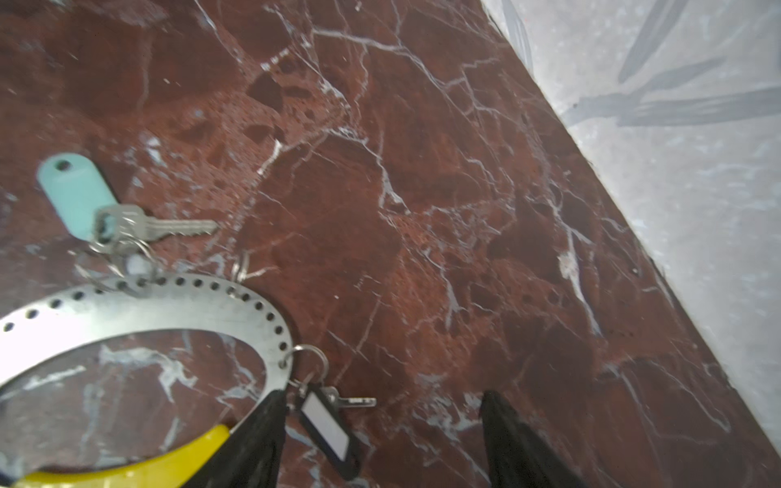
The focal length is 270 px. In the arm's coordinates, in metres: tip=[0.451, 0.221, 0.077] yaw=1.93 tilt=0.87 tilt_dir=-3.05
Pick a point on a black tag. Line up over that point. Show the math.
Black tag: pixel (326, 426)
Where the gripper would land: (342, 386)
Error right in the picture ≈ -0.009 m
Error up in the picture ≈ -0.016 m
Picture right, in the arm's axes = (cos(yaw), sin(yaw)) = (cos(1.93), sin(1.93)) = (-0.352, 0.936)
Picture up, in the arm's axes = (-sin(yaw), cos(yaw)) = (-0.936, -0.352)
Move = error right × picture right + error up × picture up = -0.009 × (-0.352, 0.936) + (-0.016) × (-0.936, -0.352) = (0.018, -0.003) m
New position = tip + move = (0.451, 0.221) + (0.018, -0.003) = (0.469, 0.218) m
Length of the move = √(0.018² + (-0.003)²) = 0.018 m
Lined up already (within 0.02 m)? 0.018 < 0.02, so yes
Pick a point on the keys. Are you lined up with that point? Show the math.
Keys: pixel (126, 224)
Where the gripper would land: (342, 386)
Error right in the picture ≈ -0.116 m
Error up in the picture ≈ 0.075 m
Picture right, in the arm's axes = (cos(yaw), sin(yaw)) = (cos(1.93), sin(1.93)) = (-0.352, 0.936)
Picture up, in the arm's axes = (-sin(yaw), cos(yaw)) = (-0.936, -0.352)
Move = error right × picture right + error up × picture up = -0.116 × (-0.352, 0.936) + 0.075 × (-0.936, -0.352) = (-0.029, -0.135) m
New position = tip + move = (0.451, 0.221) + (-0.029, -0.135) = (0.422, 0.086) m
Length of the move = √((-0.029)² + (-0.135)²) = 0.138 m
Lined up (within 0.02 m)? 0.138 ≥ 0.02, so no
